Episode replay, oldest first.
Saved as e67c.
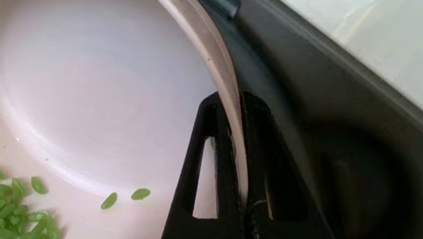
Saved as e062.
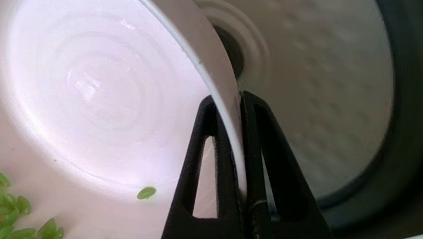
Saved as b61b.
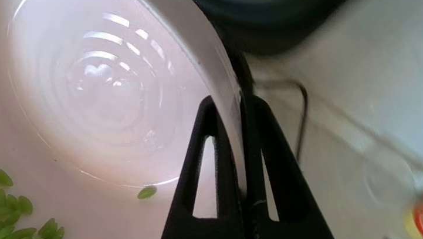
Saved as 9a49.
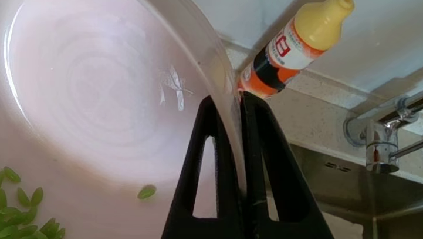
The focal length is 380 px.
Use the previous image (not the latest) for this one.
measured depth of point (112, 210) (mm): 156
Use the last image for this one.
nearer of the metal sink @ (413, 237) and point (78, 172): point (78, 172)
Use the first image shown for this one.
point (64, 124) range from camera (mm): 158
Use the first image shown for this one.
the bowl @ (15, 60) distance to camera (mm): 148
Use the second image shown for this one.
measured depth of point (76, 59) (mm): 147
